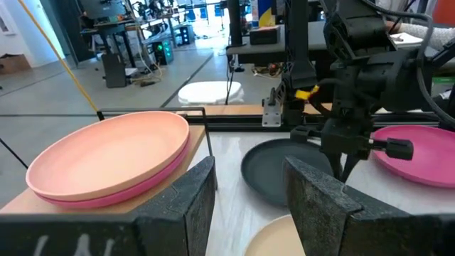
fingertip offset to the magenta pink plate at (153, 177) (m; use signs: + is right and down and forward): (-0.094, 0.079, 0.123)
